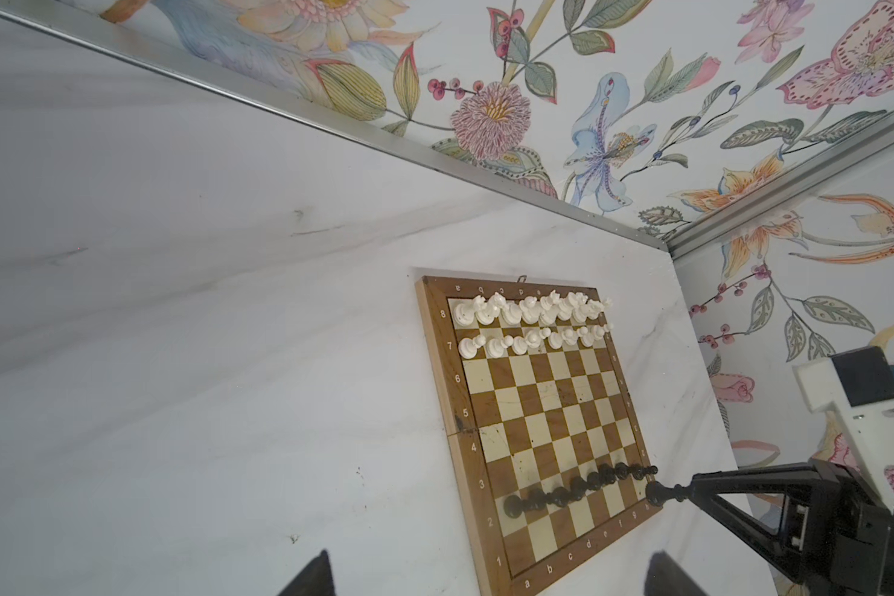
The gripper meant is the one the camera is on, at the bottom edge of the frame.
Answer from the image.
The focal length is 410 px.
For the next grasp on the white plastic pawn @ <471, 344>, shift left or shift right?
Answer: left
Relative to the gripper, how far over to the left or right is the board @ <540, 419>, in centimetres? Positive means right.
Answer: 4.6
Along the gripper's forward direction, how far do the fingertips have left to the white plastic pawn @ <471, 344>, in centimetres?
Answer: 23.5
How far ahead of the fingertips, in the direction they point, is the board @ <540, 419>, in centimetres?
Answer: 23.3
